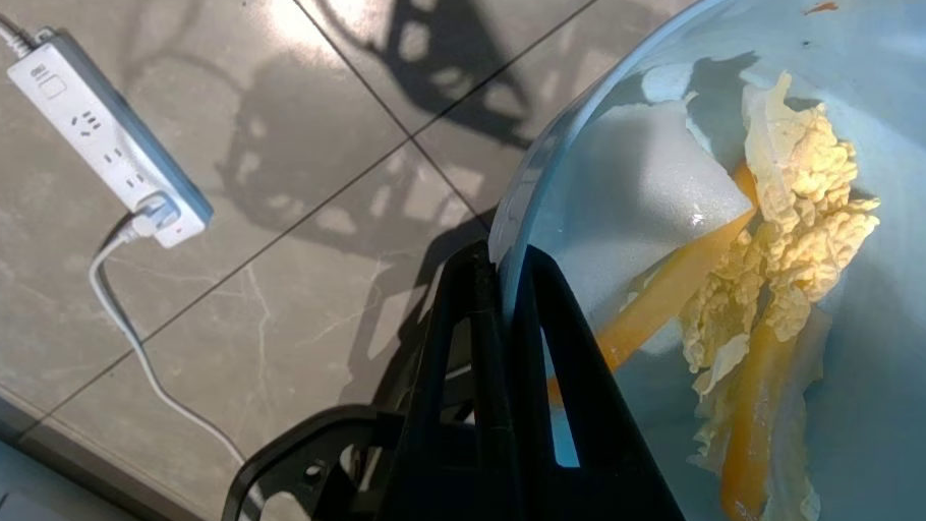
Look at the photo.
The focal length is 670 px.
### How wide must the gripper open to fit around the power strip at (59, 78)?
6.4 cm

